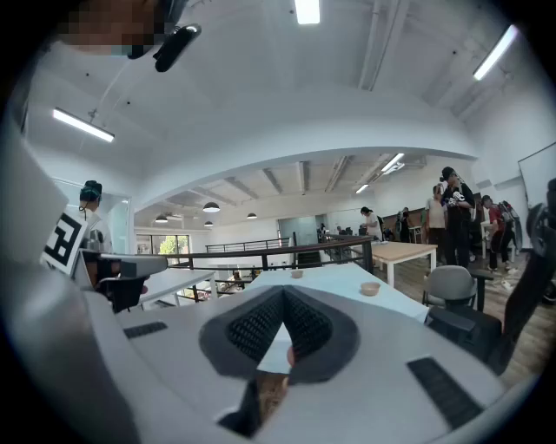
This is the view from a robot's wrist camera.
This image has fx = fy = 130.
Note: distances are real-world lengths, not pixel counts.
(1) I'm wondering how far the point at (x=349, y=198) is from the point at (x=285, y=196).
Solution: 324 centimetres or so.
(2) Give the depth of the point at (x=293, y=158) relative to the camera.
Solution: 167 centimetres or so.
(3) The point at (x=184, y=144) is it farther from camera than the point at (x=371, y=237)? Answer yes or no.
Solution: Yes.
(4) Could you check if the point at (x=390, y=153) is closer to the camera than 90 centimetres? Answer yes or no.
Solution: No.
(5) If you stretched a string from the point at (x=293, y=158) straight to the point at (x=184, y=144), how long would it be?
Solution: approx 229 centimetres
